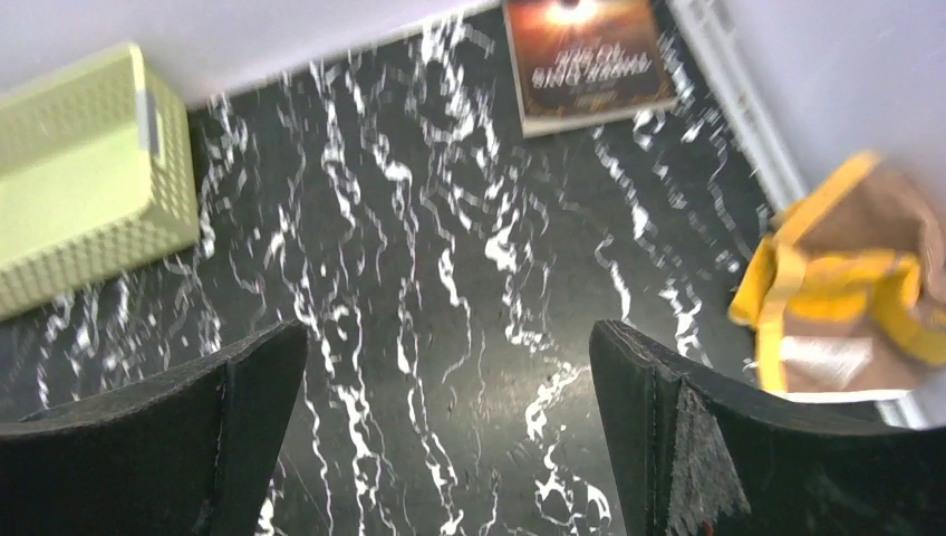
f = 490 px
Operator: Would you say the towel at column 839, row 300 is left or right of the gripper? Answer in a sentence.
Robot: To reach the towel at column 839, row 300, the hand has to go right.
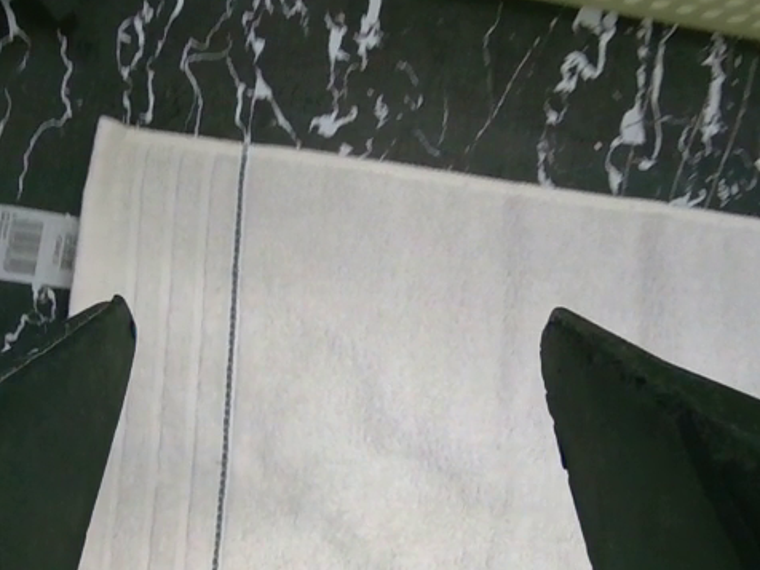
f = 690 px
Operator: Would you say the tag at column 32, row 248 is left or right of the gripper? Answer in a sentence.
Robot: To reach the tag at column 32, row 248, the hand has to go left.
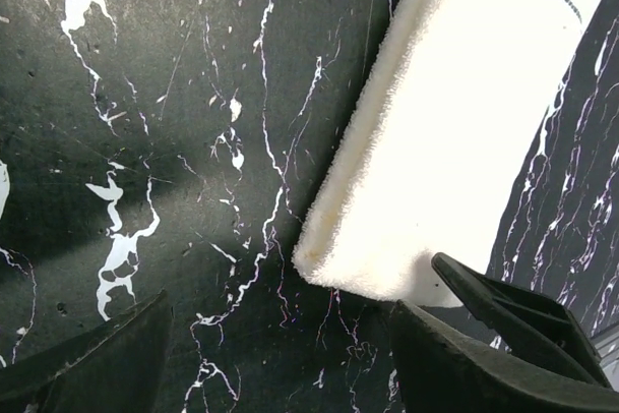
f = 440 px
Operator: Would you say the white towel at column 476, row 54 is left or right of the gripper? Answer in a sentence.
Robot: To reach the white towel at column 476, row 54, the hand has to go right.
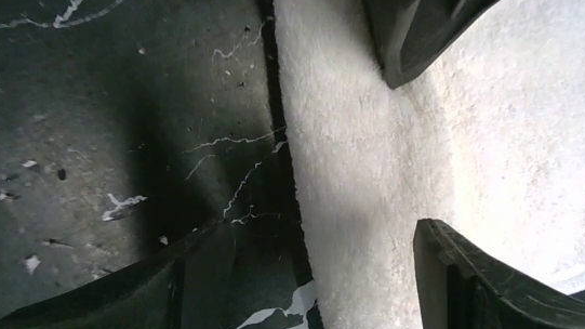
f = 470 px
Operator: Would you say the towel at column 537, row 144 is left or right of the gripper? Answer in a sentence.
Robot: To reach the towel at column 537, row 144, the hand has to go right.
